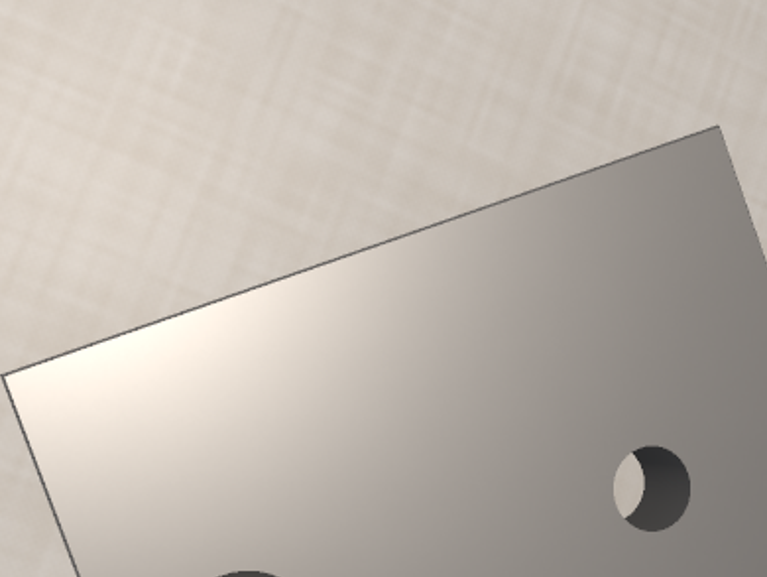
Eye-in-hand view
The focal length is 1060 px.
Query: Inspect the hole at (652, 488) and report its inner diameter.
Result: 1.4 cm
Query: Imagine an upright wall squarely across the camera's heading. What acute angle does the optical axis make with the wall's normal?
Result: 73 degrees
